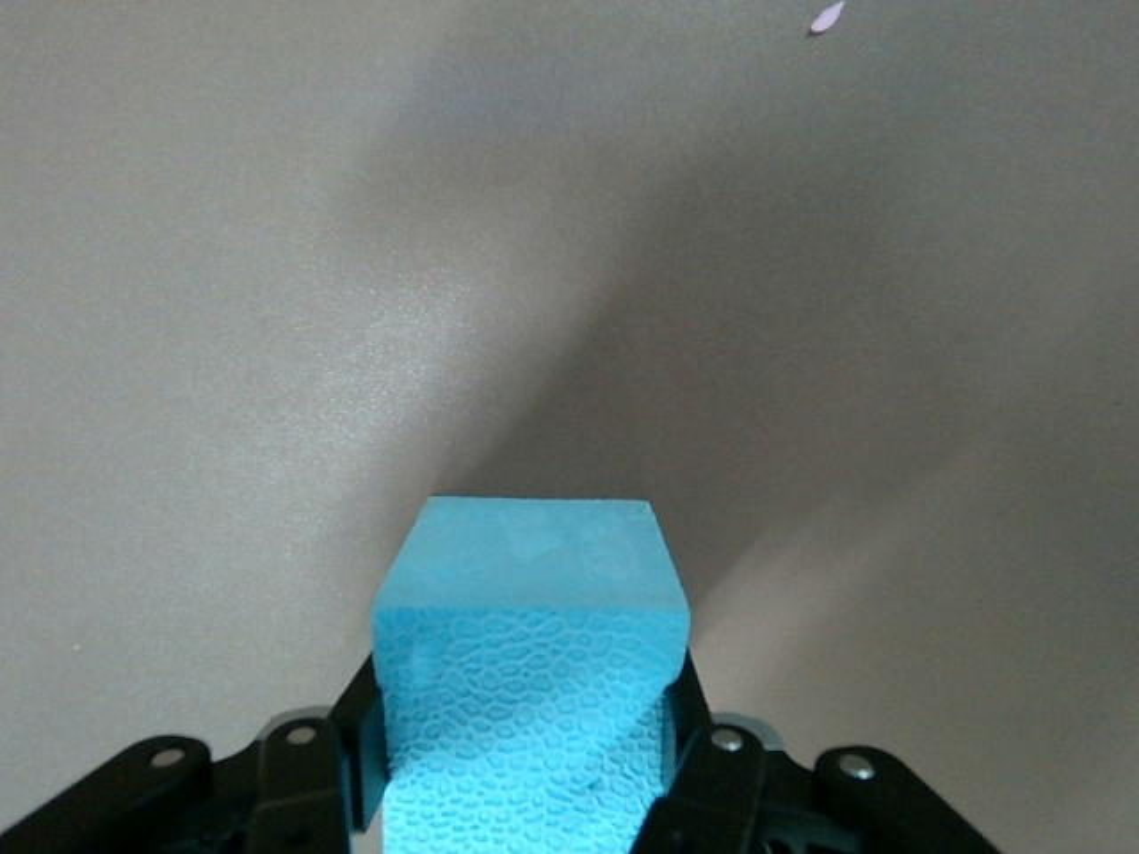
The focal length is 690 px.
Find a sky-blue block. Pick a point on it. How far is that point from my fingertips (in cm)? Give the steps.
Where the fingertips would meet: pixel (531, 695), depth ≈ 16.4 cm
Sky-blue block: pixel (531, 618), depth ≈ 12.5 cm
Forward = object depth - fingertip depth = 12.5 - 16.4 = -3.9 cm
Right of the fingertips ≈ 0.2 cm
Down from the fingertips ≈ -2.9 cm
Distance = √(forward² + right² + down²) = √((-3.9)² + 0.2² + (-2.9)²) = 4.9 cm
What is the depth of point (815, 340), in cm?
18.0
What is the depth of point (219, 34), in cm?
15.8
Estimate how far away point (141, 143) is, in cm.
16.3
